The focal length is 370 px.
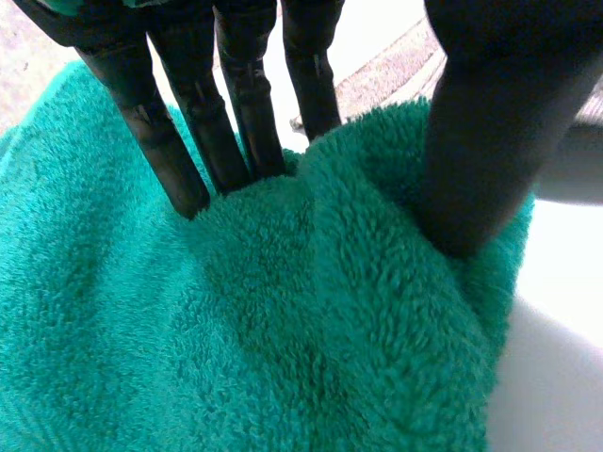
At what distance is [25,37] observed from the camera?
47.8 centimetres

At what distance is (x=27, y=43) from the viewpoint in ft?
1.578

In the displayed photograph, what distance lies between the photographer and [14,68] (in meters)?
0.482

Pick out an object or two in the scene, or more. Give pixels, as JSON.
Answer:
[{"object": "green towel", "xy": [236, 329]}]
